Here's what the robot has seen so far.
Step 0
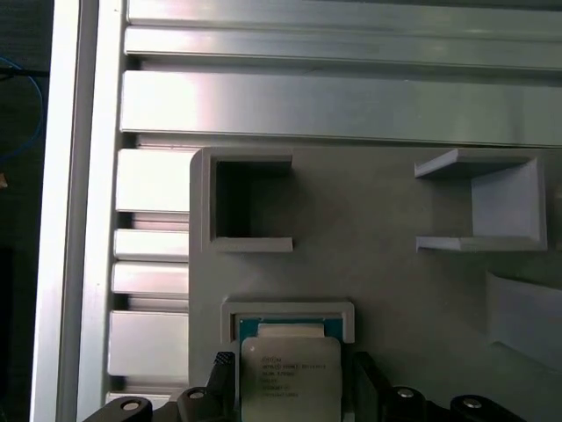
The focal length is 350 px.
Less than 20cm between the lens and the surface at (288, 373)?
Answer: yes
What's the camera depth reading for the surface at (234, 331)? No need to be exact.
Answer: approx. 15cm
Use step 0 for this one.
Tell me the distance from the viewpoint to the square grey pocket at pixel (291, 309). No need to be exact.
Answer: approx. 15cm
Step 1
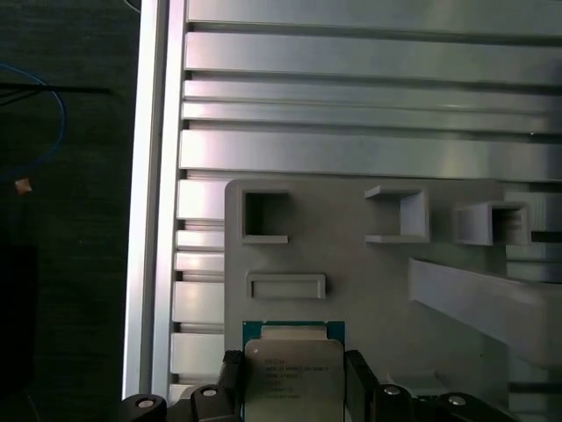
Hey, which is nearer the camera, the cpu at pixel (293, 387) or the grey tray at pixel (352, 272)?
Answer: the cpu
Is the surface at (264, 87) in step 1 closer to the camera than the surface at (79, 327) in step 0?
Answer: no
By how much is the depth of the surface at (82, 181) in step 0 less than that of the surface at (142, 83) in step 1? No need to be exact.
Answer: 10cm
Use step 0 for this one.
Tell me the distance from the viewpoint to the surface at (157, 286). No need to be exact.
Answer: approx. 17cm
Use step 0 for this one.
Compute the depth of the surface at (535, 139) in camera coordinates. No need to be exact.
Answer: approx. 17cm
